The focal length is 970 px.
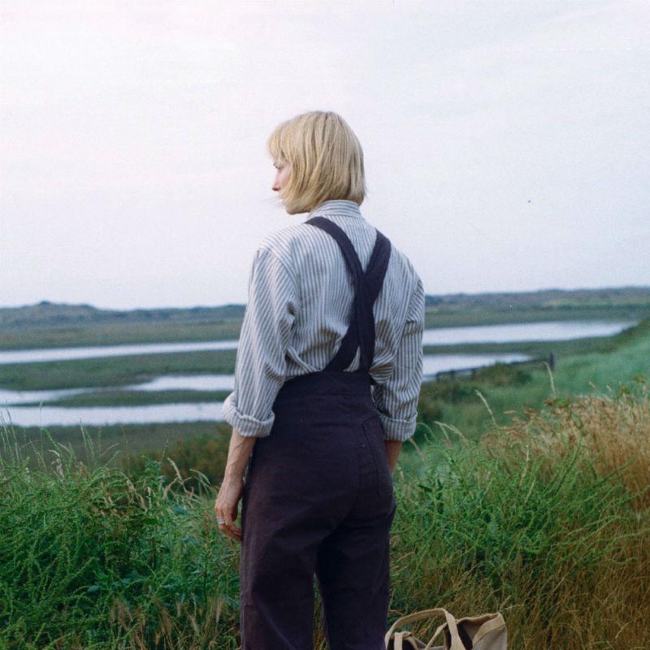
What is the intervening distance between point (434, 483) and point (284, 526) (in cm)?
221

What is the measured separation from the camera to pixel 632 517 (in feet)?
16.9

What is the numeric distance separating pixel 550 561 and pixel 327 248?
94.9 inches

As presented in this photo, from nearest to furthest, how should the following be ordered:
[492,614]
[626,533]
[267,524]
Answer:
[267,524] < [492,614] < [626,533]

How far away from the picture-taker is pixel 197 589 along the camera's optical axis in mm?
3723

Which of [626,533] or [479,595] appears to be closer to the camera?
[479,595]

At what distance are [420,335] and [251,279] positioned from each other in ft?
2.18

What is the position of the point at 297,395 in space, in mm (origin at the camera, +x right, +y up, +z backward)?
(-80, -201, -2768)

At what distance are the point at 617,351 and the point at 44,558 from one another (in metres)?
12.7

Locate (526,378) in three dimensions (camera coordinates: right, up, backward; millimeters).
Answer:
(3250, -871, -15656)

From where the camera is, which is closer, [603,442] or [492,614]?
[492,614]

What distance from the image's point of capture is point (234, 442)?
276cm

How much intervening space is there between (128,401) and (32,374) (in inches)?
70.7

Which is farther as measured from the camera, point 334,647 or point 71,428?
point 71,428

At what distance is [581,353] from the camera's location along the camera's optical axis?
48.2 ft

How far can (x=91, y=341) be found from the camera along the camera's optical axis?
36125 millimetres

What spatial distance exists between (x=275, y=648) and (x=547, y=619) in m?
1.94

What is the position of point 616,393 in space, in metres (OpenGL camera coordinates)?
(2.16, -0.51, -7.20)

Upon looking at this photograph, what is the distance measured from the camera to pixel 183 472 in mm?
4852

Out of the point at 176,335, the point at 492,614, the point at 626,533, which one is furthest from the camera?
the point at 176,335

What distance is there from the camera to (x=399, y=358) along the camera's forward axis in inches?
121

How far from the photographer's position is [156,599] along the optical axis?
3418 millimetres

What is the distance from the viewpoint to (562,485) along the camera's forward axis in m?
4.80
